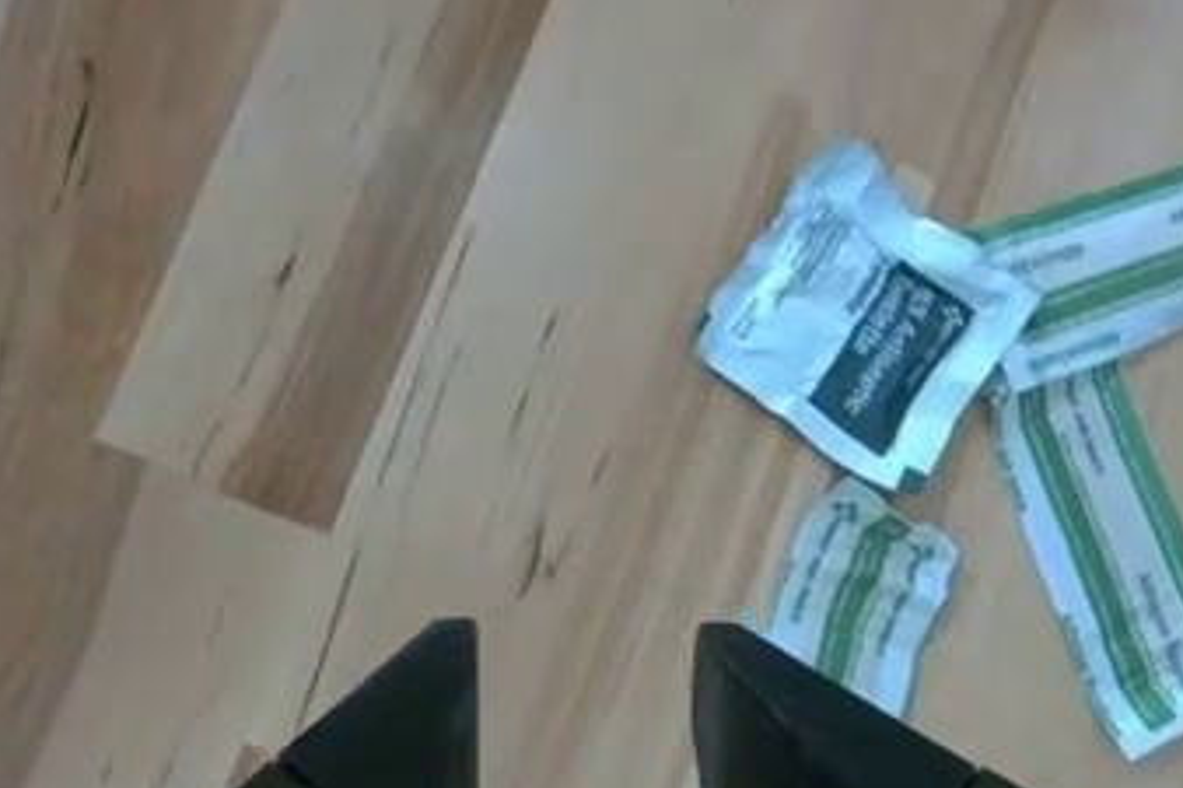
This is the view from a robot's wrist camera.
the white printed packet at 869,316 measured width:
0.054 metres
